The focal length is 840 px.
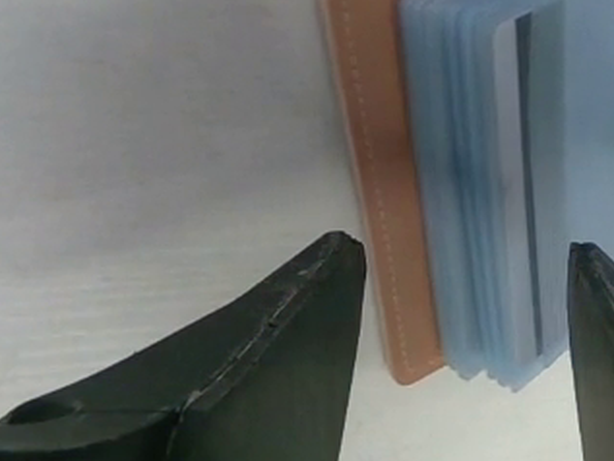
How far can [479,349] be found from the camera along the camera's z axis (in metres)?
0.209

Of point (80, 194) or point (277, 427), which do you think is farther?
point (80, 194)

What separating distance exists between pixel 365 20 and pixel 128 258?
0.216 feet

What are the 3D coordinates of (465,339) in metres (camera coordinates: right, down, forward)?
(0.040, 0.027, 0.209)

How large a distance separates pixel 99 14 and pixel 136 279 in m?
0.055

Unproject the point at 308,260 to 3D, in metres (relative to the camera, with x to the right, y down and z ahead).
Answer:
(0.001, 0.004, 0.132)

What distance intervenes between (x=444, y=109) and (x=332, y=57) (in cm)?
2.5

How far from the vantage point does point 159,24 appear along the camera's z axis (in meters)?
0.154

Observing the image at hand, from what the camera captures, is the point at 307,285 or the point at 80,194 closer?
the point at 307,285

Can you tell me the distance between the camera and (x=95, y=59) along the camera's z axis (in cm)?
15.4

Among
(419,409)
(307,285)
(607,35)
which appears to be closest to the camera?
(307,285)

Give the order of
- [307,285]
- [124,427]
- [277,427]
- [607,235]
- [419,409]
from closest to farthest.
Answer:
[124,427]
[277,427]
[307,285]
[607,235]
[419,409]

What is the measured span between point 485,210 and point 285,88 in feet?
0.166

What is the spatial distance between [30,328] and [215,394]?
0.341ft

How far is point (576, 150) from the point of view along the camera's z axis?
0.582 feet

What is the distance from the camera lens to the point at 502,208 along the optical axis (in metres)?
0.178

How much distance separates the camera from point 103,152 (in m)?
0.163

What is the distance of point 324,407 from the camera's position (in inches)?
4.84

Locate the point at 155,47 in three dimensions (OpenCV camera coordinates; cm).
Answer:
(-2.6, -3.3, 15.5)

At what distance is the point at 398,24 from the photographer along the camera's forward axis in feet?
0.541

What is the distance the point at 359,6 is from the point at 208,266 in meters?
0.062

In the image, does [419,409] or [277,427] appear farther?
[419,409]

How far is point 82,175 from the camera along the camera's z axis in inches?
6.47
